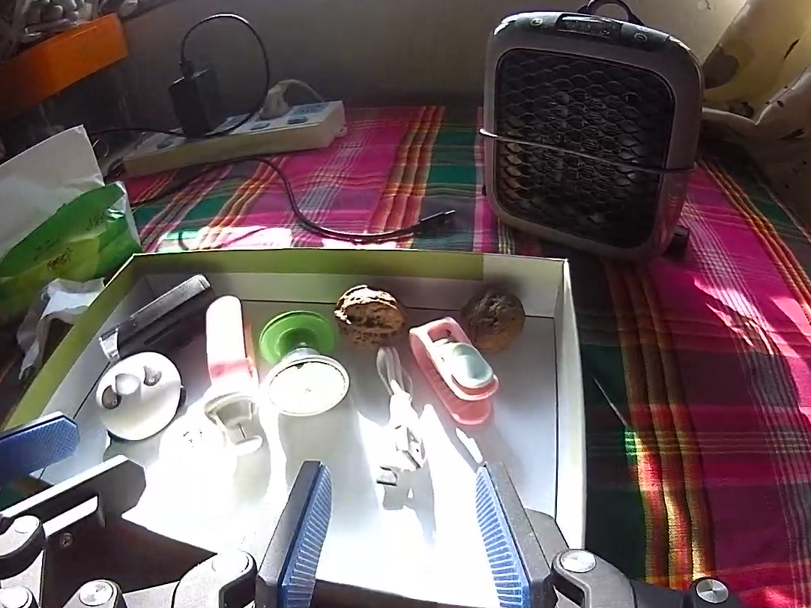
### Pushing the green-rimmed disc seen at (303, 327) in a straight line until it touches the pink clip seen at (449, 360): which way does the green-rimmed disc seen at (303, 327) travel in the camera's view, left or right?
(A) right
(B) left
(A)

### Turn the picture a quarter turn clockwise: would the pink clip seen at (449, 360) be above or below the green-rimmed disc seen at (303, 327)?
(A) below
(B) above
(A)

